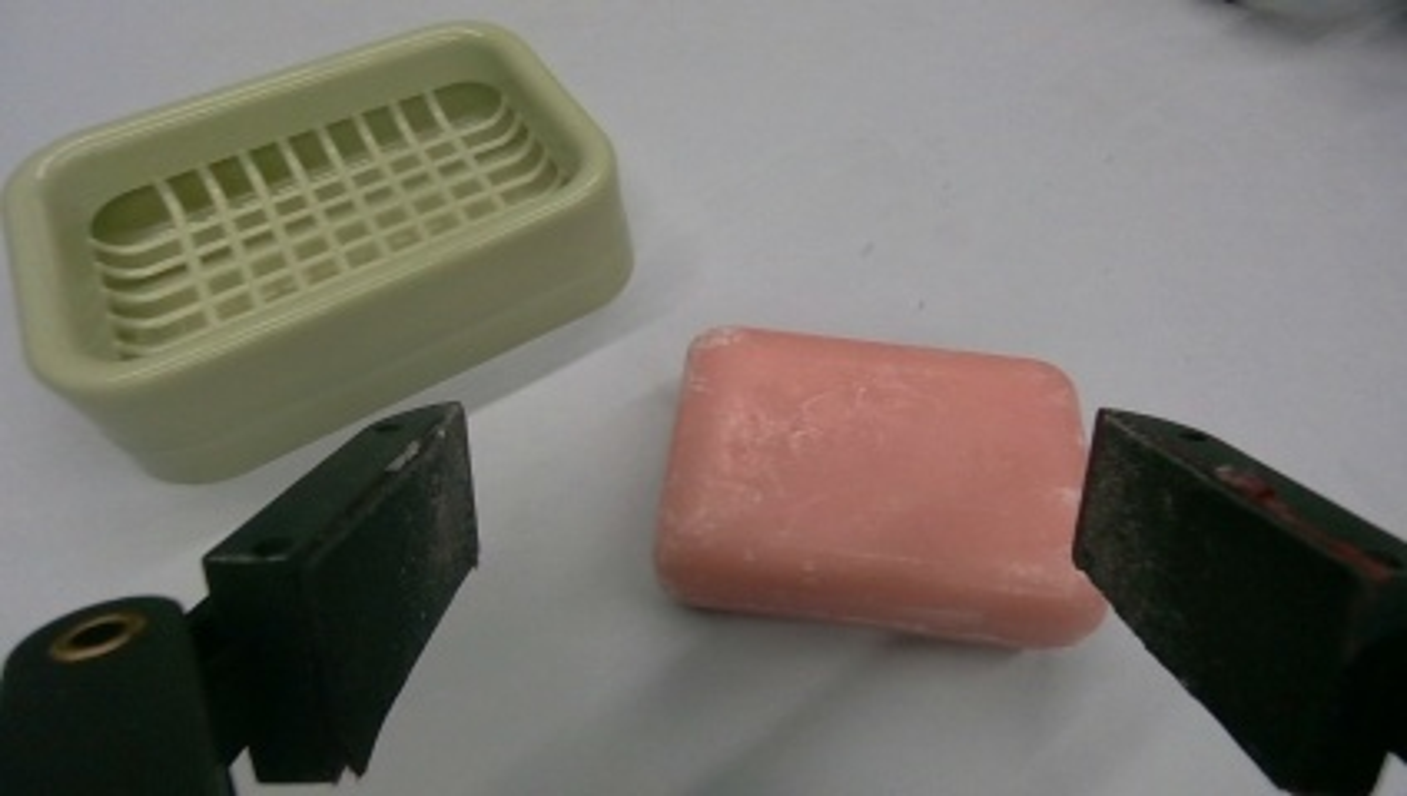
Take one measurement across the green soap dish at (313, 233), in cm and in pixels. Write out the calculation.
Actual size ~ 11.7 cm
Edges: (25, 343), (612, 165)
Size in the image = sqrt((612 - 25)**2 + (343 - 165)**2) = 613 px
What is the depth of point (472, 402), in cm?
16.5
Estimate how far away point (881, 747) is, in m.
0.127
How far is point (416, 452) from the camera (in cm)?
7.9
